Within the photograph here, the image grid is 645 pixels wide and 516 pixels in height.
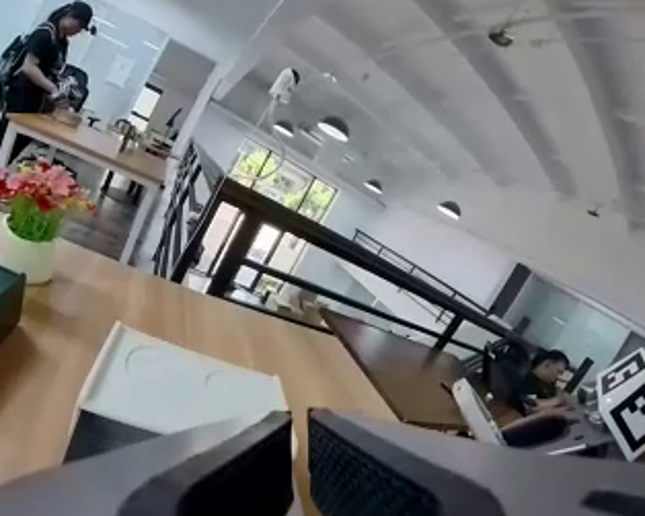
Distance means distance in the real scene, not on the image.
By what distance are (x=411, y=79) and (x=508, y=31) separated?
243.1cm

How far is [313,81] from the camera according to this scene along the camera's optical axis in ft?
17.600

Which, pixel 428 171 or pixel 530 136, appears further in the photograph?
pixel 428 171

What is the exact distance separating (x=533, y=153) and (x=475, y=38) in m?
2.175

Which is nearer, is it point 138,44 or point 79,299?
point 79,299

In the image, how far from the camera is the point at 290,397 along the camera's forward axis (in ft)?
1.807

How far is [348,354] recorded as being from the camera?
2.964 feet

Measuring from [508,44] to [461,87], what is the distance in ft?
6.694

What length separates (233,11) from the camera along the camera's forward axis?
12.264 ft

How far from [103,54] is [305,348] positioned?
5312 millimetres

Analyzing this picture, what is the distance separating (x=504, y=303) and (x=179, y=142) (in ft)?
22.386

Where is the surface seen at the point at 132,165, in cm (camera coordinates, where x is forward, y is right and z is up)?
(160.6, -112.0, 55.2)

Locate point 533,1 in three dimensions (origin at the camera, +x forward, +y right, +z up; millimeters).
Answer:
(1914, 1827, 2151)

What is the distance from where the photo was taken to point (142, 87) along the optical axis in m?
3.944

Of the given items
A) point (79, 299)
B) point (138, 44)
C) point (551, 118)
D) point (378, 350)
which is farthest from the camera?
point (138, 44)

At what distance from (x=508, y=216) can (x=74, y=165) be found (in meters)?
7.073

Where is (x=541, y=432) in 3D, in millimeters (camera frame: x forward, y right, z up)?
(308, 266, -209)

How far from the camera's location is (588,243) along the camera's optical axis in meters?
4.617

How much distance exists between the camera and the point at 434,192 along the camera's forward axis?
6.557 m

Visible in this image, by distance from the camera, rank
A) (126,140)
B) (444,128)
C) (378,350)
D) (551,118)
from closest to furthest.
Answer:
(378,350) → (126,140) → (551,118) → (444,128)

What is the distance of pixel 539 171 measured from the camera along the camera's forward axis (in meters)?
4.487

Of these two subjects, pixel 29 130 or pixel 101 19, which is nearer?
pixel 29 130

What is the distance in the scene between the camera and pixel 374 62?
4130 millimetres
